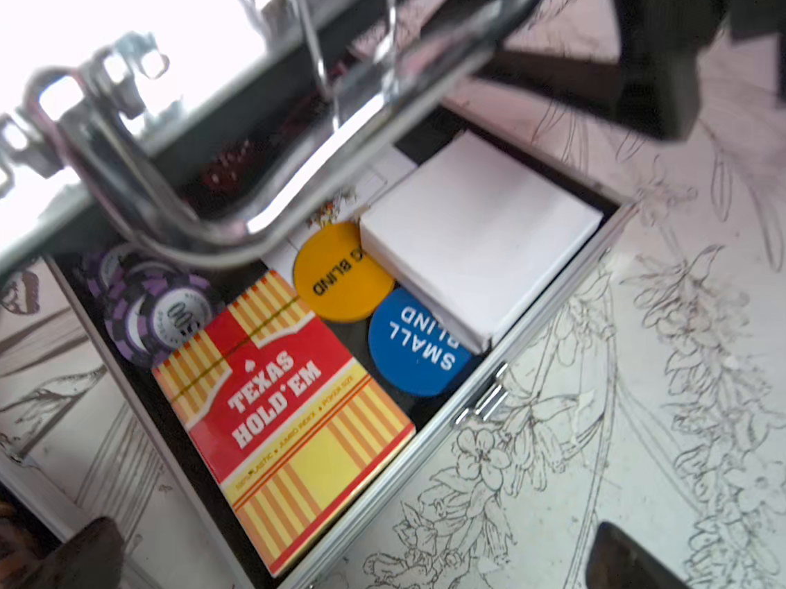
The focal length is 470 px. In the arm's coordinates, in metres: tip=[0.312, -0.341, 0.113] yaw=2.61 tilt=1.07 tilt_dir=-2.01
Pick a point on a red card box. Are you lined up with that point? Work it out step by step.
Red card box: pixel (288, 413)
Spot straight below the gripper: (401, 578)
Gap right in the picture ≈ -0.035 m
Gap up in the picture ≈ 0.047 m
Picture right, in the arm's axes = (cos(yaw), sin(yaw)) = (cos(2.61), sin(2.61)) = (-0.862, 0.507)
Picture up, in the arm's axes = (-sin(yaw), cos(yaw)) = (-0.507, -0.862)
Move = gap right × picture right + gap up × picture up = -0.035 × (-0.862, 0.507) + 0.047 × (-0.507, -0.862) = (0.006, -0.058) m
Goal = tip + move = (0.312, -0.341) + (0.006, -0.058) = (0.318, -0.399) m
Distance to move = √(0.006² + (-0.058)²) = 0.058 m
Lined up (within 0.02 m)? 0.058 ≥ 0.02, so no
